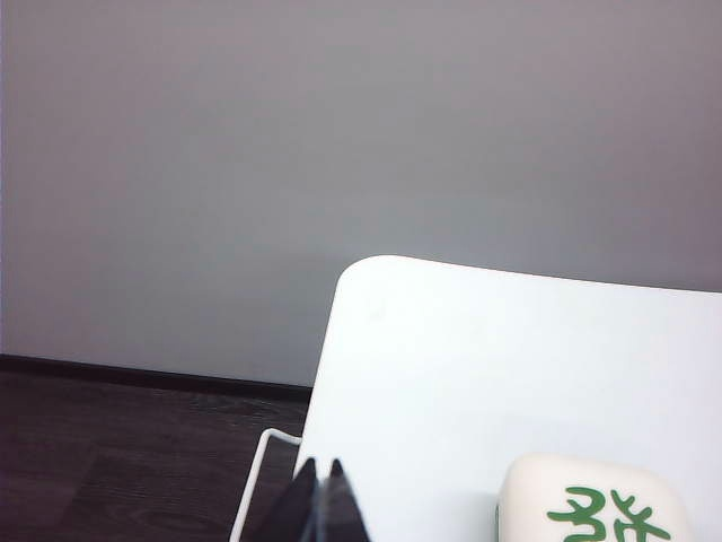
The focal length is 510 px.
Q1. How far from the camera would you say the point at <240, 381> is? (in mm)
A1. 1144 millimeters.

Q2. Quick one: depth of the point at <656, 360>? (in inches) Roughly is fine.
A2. 15 inches.

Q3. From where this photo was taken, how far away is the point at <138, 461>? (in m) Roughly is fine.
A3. 1.08 meters.

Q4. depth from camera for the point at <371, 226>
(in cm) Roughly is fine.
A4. 85 centimeters.

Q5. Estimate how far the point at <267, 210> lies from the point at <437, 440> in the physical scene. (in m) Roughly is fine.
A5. 0.61 meters.

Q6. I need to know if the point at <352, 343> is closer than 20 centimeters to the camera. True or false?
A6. False.

